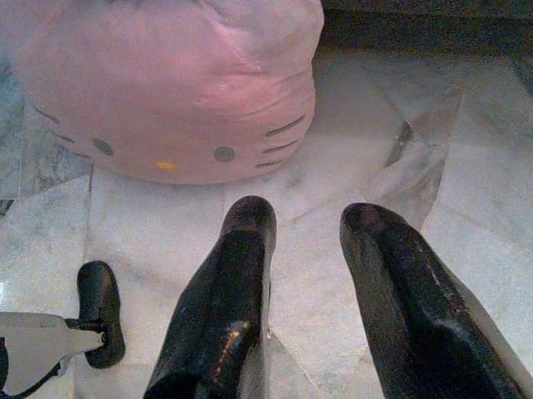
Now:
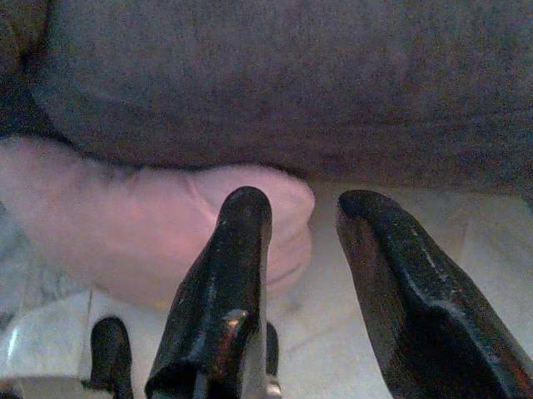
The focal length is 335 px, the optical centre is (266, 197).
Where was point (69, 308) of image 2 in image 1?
[69, 192]
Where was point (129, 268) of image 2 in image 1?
[137, 104]
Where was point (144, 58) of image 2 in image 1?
out of view
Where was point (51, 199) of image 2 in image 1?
[51, 23]
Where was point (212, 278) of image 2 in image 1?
on the gripper
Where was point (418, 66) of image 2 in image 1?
out of view
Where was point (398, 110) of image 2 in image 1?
out of view
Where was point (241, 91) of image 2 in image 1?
out of view
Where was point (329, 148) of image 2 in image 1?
out of view
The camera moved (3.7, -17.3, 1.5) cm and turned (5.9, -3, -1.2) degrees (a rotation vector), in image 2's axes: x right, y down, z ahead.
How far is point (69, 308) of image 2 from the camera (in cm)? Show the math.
Same point in image 1: (69, 192)
Lens distortion: small
Corrected for the turn = (69, 192) rotated by (-5.9, 3, 1.2) degrees = (91, 222)
Disparity in y = 222 − 308 = -86 px
Pixels from centre = 222 − 197 = 25 px
Depth = (focal length × move down − pixels from centre × move ahead) ÷ disparity = (335 × (-17.3) − 25 × 1.5) ÷ (-86) = (-5795.5 − 37.5) ÷ (-86) = -5833 ÷ (-86) = 67.8 cm
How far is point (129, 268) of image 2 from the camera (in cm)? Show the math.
Same point in image 1: (137, 104)
Lens distortion: small
Corrected for the turn = (137, 104) rotated by (-5.9, 3, 1.2) degrees = (161, 139)
Disparity in y = 139 − 268 = -129 px
Pixels from centre = 139 − 197 = -58 px
Depth = (focal length × move down − pixels from centre × move ahead) ÷ disparity = (335 × (-17.3) − (-58) × 1.5) ÷ (-129) = (-5795.5 − (-87)) ÷ (-129) = -5708.5 ÷ (-129) = 44.3 cm
